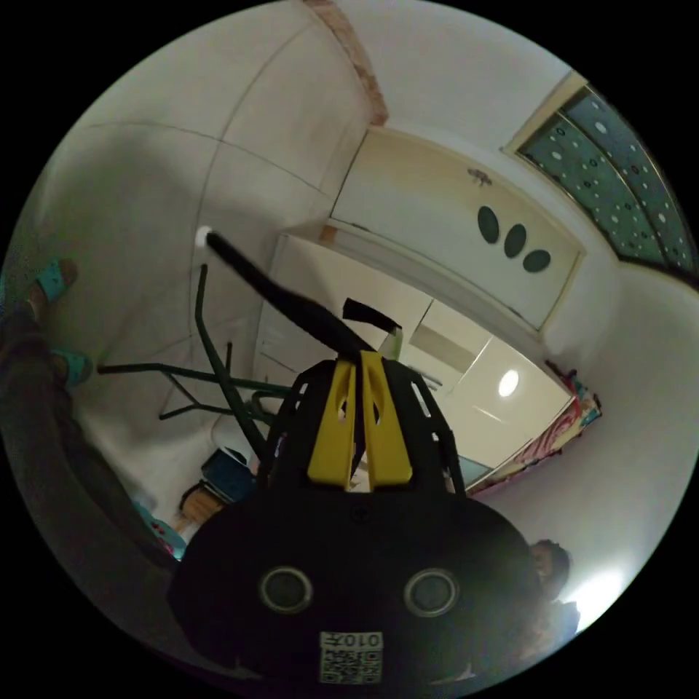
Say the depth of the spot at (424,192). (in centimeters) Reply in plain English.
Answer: Looks like 149cm.
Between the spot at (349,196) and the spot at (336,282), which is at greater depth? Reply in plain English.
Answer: I'd go with the spot at (349,196).
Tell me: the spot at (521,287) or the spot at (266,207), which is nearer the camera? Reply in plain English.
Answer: The spot at (266,207) sits closer.
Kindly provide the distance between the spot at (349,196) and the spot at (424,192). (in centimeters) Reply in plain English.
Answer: approx 74cm
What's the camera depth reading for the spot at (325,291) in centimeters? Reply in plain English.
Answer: The depth is 144cm.
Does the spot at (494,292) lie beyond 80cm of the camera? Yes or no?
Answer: yes
